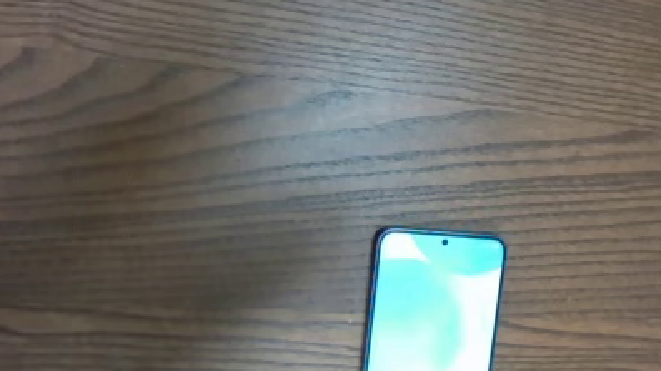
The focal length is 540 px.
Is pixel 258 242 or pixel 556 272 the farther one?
pixel 556 272

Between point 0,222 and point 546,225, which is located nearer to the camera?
point 0,222

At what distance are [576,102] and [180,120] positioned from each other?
21.8 centimetres

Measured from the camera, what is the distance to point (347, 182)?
288 millimetres

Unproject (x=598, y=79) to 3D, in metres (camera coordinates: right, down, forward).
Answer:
(0.157, -0.063, 0.305)

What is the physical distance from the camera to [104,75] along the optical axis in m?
0.269

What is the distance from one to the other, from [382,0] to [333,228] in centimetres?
12.1

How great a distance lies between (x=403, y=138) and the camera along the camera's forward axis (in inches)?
11.45

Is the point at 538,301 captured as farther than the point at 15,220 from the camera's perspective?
Yes

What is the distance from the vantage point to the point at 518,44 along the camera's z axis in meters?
0.296

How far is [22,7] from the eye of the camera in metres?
0.262

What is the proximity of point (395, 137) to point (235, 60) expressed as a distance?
0.293 ft

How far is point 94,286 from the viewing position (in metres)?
0.275

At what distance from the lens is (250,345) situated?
0.287m

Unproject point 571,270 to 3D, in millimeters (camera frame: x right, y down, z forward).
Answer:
(146, 51, 312)

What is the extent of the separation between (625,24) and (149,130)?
270 mm

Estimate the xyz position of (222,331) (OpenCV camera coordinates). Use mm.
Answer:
(-55, 76, 285)

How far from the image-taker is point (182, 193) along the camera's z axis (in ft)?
0.909

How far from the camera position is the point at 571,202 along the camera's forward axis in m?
0.308

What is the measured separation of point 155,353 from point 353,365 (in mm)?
103

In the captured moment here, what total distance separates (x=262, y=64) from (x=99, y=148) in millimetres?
87
